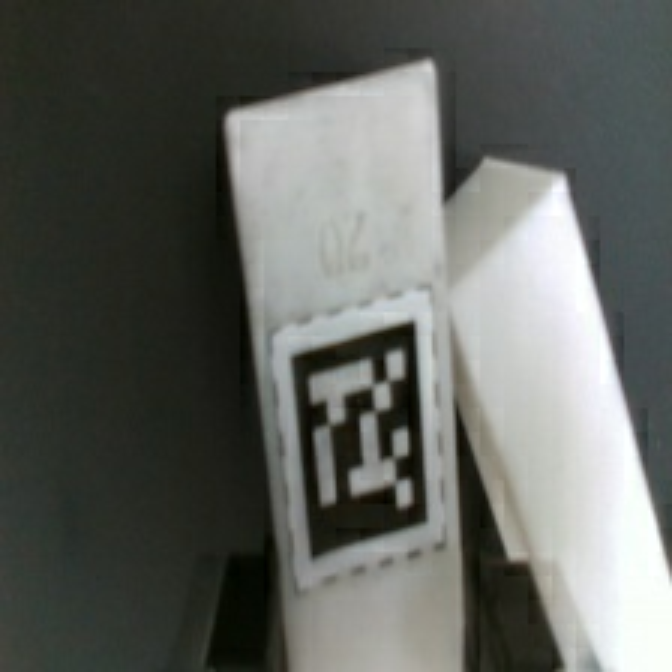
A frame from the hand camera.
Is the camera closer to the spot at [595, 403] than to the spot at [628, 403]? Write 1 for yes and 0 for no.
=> 1
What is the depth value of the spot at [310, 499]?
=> roughly 7.4 centimetres
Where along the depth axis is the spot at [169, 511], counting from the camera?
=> roughly 10.5 centimetres
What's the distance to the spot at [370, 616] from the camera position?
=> roughly 7.9 centimetres
